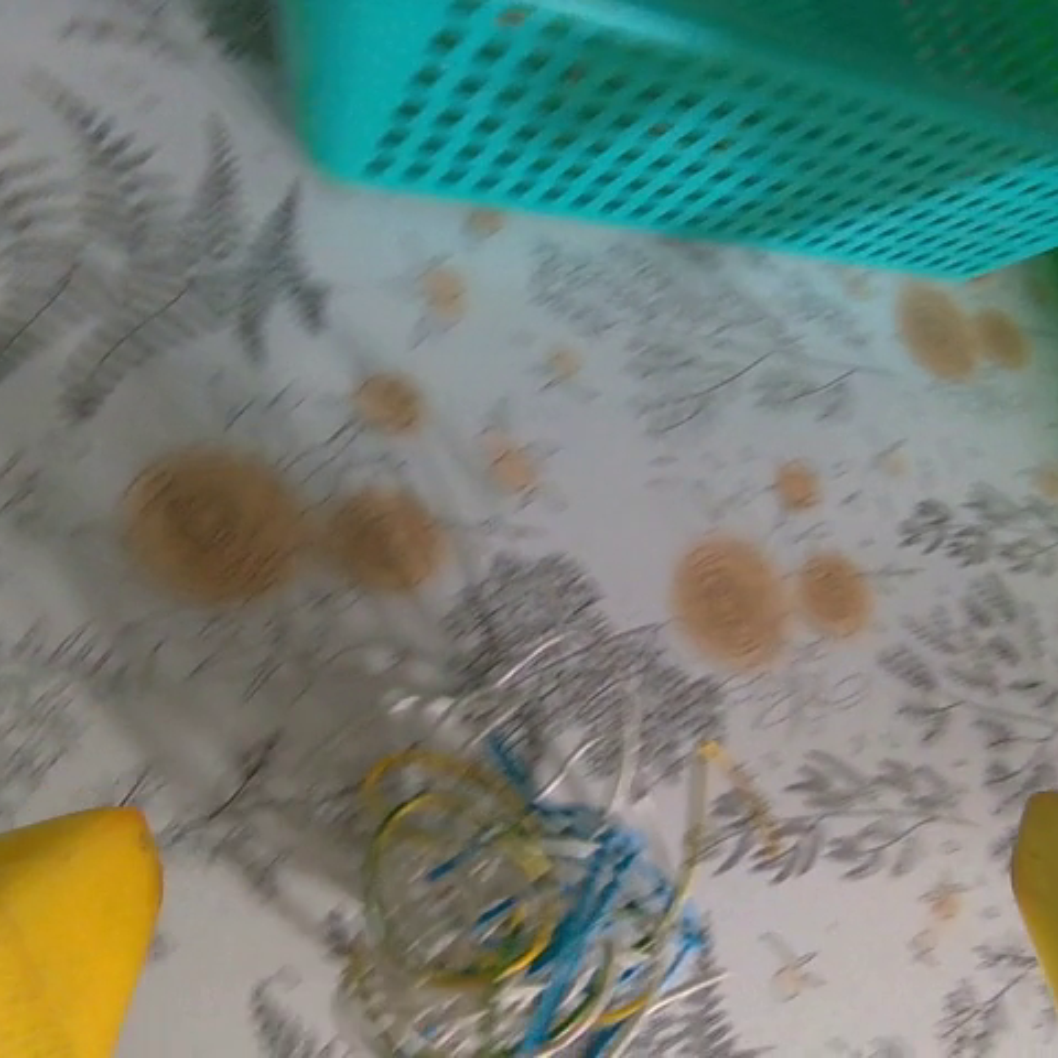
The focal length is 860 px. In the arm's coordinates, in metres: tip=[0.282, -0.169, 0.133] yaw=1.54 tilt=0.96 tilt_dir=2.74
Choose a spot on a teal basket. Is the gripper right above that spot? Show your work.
Teal basket: at (935, 137)
Where the gripper would land: (345, 879)
Gap right in the picture: about 0.124 m
Gap up in the picture: about 0.188 m
Picture right, in the arm's axes = (cos(yaw), sin(yaw)) = (cos(1.54), sin(1.54)) = (0.031, 1.000)
Picture up, in the arm's axes = (-sin(yaw), cos(yaw)) = (-1.000, 0.031)
Move = gap right * picture right + gap up * picture up = 0.124 * (0.031, 1.000) + 0.188 * (-1.000, 0.031) = (-0.184, 0.130) m
Target = tip + move = (0.282, -0.169) + (-0.184, 0.130) = (0.098, -0.039) m
Length of the move = sqrt((-0.184)^2 + 0.130^2) = 0.225 m
Lined up (within 0.02 m)? 0.225 >= 0.02, so no
